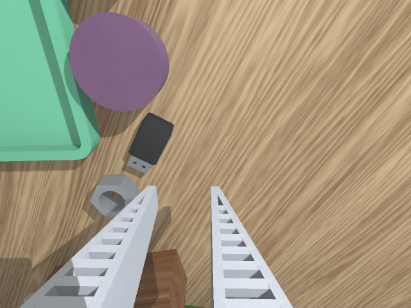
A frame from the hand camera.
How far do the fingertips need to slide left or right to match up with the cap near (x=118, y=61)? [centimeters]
Close to 2.9 cm to the left.

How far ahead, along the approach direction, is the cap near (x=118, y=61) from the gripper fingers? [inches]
About 0.4 in, forward only.

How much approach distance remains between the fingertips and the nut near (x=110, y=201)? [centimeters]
I'd say 2.6 cm.

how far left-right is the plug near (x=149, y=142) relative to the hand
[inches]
Roughly 0.9 in to the left for the plug near (x=149, y=142).

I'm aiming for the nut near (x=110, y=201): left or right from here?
I'm going with left.

